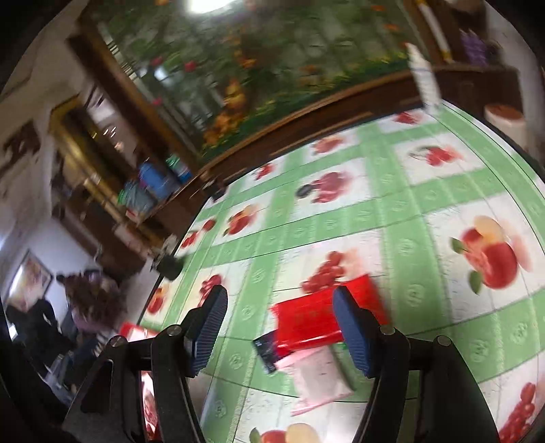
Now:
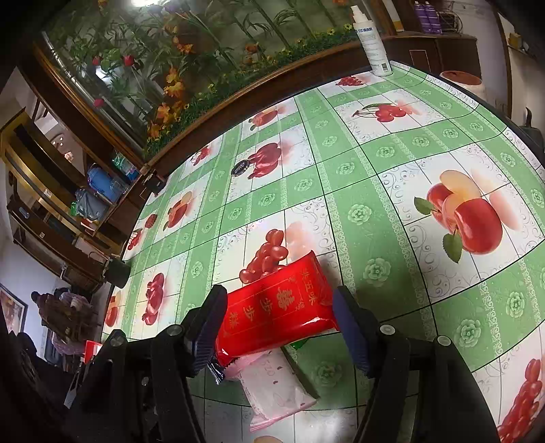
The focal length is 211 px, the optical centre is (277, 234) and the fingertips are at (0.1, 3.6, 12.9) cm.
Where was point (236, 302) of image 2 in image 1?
[296, 307]
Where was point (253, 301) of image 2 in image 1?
[311, 307]
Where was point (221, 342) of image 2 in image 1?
[281, 339]
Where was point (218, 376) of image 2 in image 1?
[267, 368]
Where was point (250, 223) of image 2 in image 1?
[313, 243]
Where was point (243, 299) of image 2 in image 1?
[302, 305]
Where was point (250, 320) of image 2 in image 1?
[307, 323]
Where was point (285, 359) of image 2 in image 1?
[333, 356]
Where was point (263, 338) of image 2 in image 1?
[315, 338]
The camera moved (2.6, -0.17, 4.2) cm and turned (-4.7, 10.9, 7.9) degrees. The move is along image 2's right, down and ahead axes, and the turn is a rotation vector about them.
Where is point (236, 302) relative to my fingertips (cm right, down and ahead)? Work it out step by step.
In image 1: (296, 307)
Lens distortion: too large to triangulate
Estimated depth ~ 15.4 cm
Right of the camera ~ -3.2 cm
Down from the camera ~ 5.2 cm
From the fingertips = (right, down, depth) - fingertips = (-3.2, 5.2, 15.4) - (0.1, 3.6, 12.9) = (-3.3, 1.6, 2.5) cm
Between the fingers? no
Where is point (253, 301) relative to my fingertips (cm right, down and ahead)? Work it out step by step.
In image 1: (311, 307)
Lens distortion: too large to triangulate
Estimated depth ~ 14.7 cm
Right of the camera ~ -1.8 cm
Down from the camera ~ 4.9 cm
From the fingertips = (right, down, depth) - fingertips = (-1.8, 4.9, 14.7) - (0.1, 3.6, 12.9) = (-1.9, 1.3, 1.8) cm
Between the fingers? maybe
